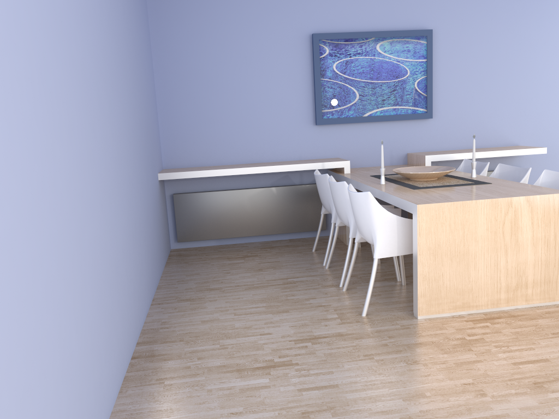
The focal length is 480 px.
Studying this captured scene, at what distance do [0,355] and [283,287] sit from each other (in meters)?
2.62

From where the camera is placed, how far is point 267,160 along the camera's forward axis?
5042mm

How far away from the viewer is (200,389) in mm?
2325

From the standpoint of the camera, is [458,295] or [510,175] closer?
[458,295]

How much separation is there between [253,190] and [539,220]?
2.76 metres

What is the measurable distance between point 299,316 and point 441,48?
346 centimetres

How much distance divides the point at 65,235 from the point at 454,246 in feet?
7.18

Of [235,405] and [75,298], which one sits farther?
[235,405]

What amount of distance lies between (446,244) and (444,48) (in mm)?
2968

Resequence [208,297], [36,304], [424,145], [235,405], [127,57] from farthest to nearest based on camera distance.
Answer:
[424,145] → [208,297] → [127,57] → [235,405] → [36,304]

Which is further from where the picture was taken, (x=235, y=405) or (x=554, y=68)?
(x=554, y=68)

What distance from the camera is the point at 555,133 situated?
5406 millimetres

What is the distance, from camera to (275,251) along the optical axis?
476 cm

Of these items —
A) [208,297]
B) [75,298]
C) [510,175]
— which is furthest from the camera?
[510,175]

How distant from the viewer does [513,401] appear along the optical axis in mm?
2088

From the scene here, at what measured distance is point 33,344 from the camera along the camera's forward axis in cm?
139

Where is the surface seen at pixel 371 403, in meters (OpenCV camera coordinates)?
(0.40, 0.86, 2.13)

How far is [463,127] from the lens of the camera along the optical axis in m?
5.26

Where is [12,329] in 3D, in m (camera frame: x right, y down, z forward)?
(-0.69, 0.31, 1.26)

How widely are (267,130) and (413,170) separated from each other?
160 cm

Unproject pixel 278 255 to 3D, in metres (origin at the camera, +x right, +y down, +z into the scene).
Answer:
(-0.01, 0.43, 4.61)

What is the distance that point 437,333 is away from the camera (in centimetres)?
278

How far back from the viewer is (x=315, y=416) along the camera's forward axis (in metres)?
2.06
